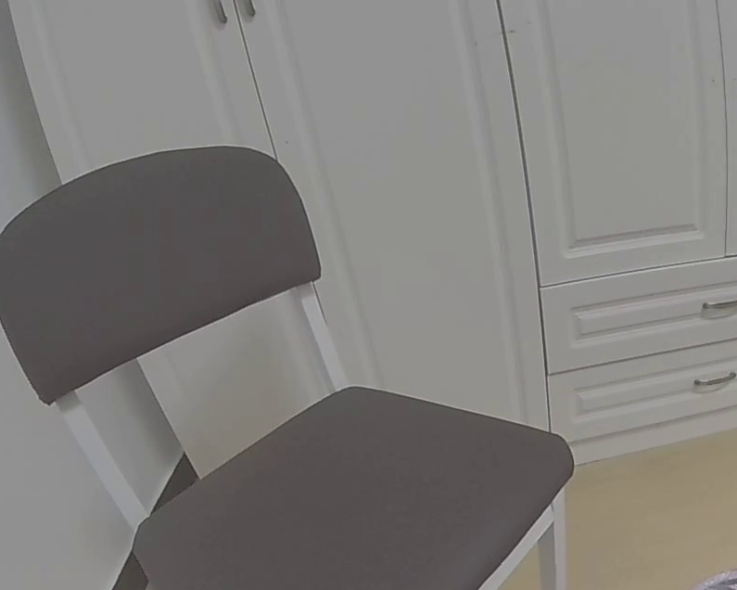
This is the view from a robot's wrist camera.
Input: Give the depth of the surface at (158, 57) relative to the camera.
(A) 51.7 centimeters
(B) 77.5 centimeters
Output: B
Input: How far away from the viewer does the surface at (226, 581) sit?
(A) 68.9 centimeters
(B) 36.8 centimeters
Output: B
Input: Depth of the surface at (697, 37) from the viewer?
(A) 159.1 centimeters
(B) 107.1 centimeters
(C) 72.2 centimeters
Output: C
Input: Camera distance of the surface at (733, 113)?
(A) 115.0 centimeters
(B) 75.3 centimeters
Output: B
Input: For this image, determine the depth of the surface at (601, 431).
(A) 95.7 centimeters
(B) 143.2 centimeters
(C) 214.3 centimeters
(D) 63.9 centimeters
Output: A
Input: How much is the distance from the surface at (697, 37) to the surface at (226, 581)?
(A) 106.6 centimeters
(B) 51.0 centimeters
Output: A
